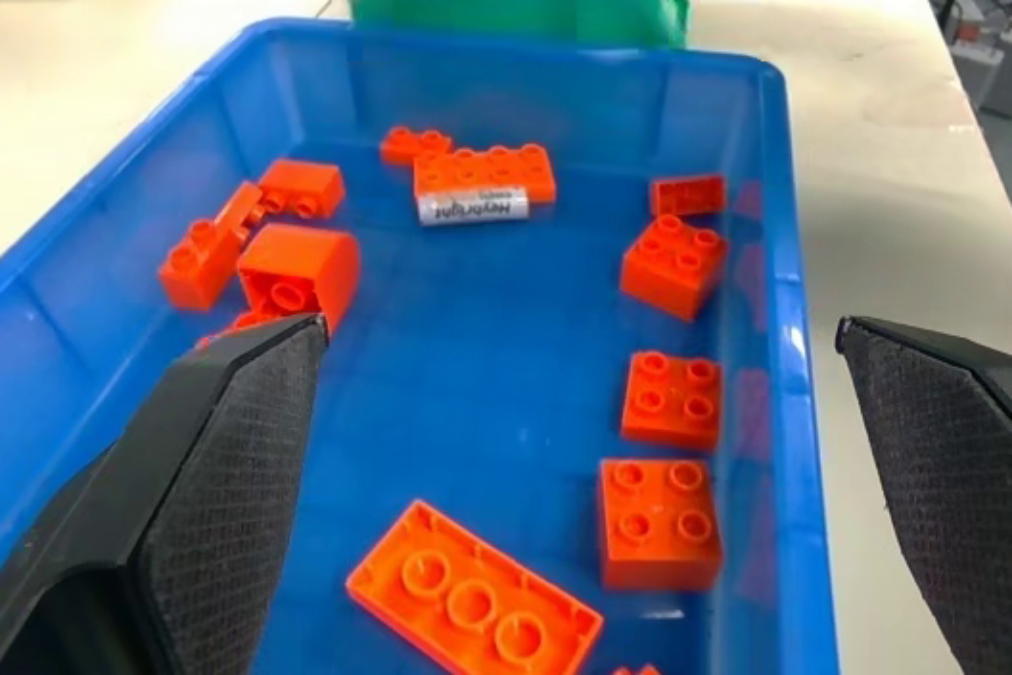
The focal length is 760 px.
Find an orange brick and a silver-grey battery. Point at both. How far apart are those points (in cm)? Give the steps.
Orange brick: pixel (474, 610), depth ≈ 18.5 cm
Silver-grey battery: pixel (501, 204), depth ≈ 30.6 cm
Offset across the image ≈ 11.3 cm
Depth offset = 30.6 - 18.5 = 12.1 cm
Distance = sqrt(offset across the image^2 + depth offset^2) = sqrt(11.3^2 + 12.1^2) = 16.6 cm
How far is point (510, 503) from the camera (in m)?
0.219
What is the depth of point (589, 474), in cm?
22.5
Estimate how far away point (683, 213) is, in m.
0.306
